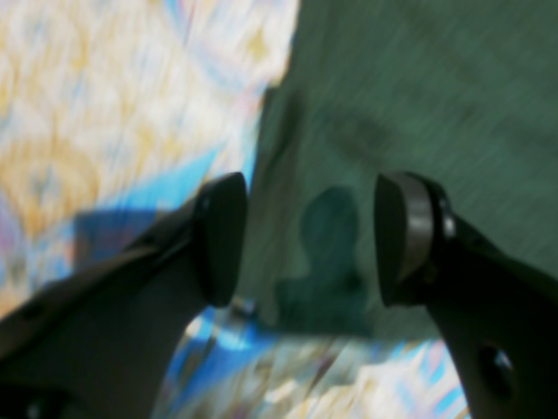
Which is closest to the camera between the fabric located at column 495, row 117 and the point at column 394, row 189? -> the point at column 394, row 189
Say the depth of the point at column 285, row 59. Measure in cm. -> around 15 cm
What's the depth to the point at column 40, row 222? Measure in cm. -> around 14 cm
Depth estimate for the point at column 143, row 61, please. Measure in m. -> around 0.14 m
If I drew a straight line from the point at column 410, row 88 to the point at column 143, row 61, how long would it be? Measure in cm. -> around 12 cm
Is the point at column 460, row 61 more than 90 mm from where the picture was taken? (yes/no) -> yes
